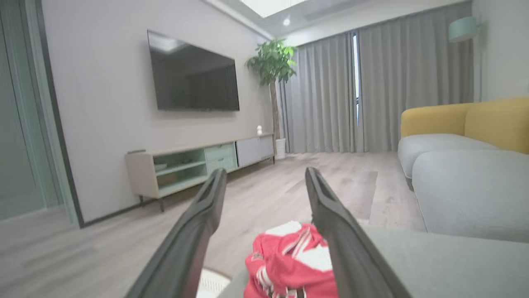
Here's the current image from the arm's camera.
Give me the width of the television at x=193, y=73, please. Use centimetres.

roughly 71.0 cm

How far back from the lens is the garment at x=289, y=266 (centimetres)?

Somewhere near 31.0 cm.

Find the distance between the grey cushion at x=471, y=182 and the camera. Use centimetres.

Close to 71.1 cm.

